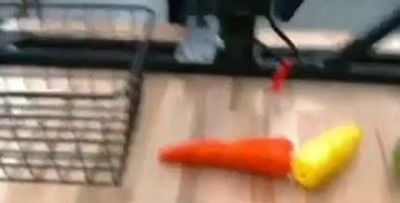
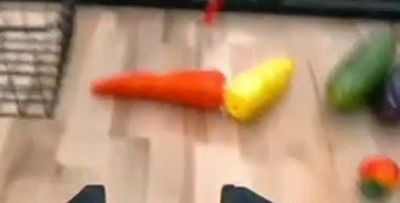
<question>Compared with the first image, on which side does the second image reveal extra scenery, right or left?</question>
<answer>right</answer>
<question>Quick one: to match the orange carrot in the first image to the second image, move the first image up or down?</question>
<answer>up</answer>
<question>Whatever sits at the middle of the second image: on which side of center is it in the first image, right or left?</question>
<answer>right</answer>
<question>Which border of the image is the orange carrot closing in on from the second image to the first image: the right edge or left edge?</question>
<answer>right edge</answer>
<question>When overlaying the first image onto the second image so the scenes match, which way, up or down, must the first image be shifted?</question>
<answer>up</answer>
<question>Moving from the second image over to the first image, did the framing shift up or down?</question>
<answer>up</answer>
